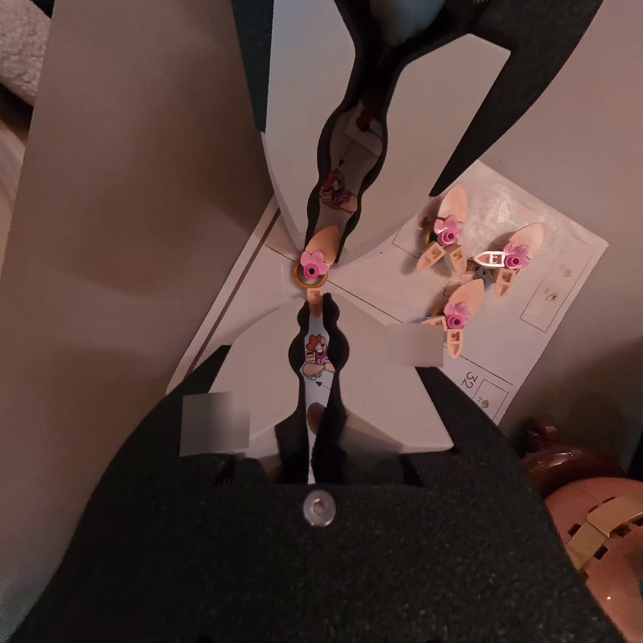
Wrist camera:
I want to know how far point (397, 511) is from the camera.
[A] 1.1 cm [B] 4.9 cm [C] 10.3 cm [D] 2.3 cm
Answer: [B]
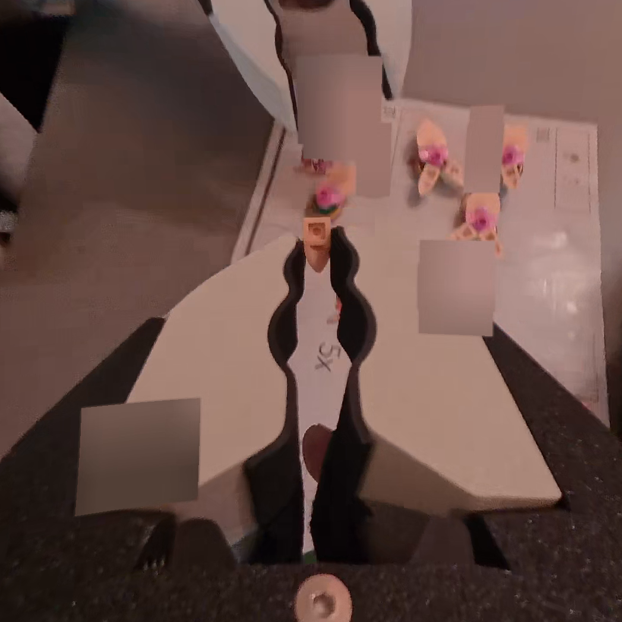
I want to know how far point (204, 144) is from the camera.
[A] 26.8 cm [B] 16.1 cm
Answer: [A]
